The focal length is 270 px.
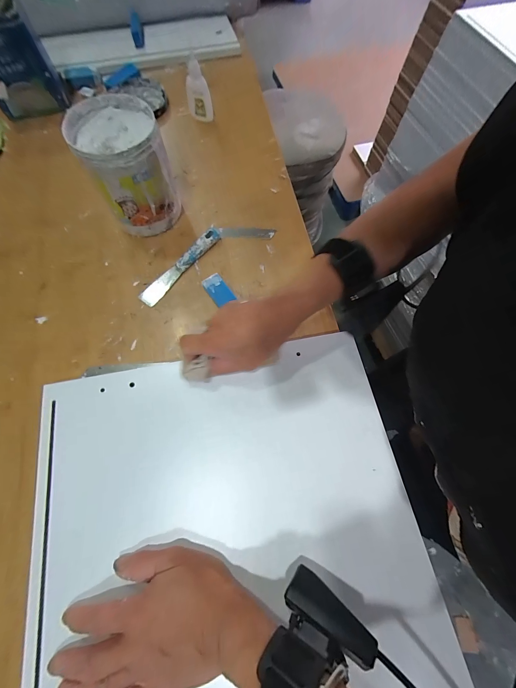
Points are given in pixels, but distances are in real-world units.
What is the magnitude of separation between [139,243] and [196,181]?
14.0cm

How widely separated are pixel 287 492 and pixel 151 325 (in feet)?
0.814

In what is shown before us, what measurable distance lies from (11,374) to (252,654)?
0.357 m

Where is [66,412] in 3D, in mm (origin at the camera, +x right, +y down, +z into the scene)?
(-208, 74, 297)

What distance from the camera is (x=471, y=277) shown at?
11.65 inches

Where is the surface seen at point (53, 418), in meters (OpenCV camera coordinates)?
(-0.221, 0.081, 0.297)

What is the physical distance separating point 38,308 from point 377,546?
464mm

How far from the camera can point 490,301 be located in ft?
0.972

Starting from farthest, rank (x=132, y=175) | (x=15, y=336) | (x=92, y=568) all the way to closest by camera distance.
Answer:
1. (x=15, y=336)
2. (x=132, y=175)
3. (x=92, y=568)

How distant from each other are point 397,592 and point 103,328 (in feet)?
1.348

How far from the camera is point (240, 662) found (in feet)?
0.599

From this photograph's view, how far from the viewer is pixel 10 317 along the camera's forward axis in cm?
34.2

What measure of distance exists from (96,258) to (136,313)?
0.351ft

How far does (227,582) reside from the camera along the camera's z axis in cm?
22.5

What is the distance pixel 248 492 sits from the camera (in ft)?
0.904

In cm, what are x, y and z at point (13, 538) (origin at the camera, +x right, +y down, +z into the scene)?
(-24.5, 19.5, 27.4)

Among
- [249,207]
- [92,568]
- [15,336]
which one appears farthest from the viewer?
[249,207]

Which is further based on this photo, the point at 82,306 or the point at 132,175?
the point at 82,306

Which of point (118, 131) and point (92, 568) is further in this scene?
point (118, 131)

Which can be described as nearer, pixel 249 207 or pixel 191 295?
pixel 191 295

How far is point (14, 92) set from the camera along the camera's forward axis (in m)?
0.428

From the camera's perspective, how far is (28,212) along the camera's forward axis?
1.308 ft

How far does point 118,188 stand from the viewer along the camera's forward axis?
0.314 metres
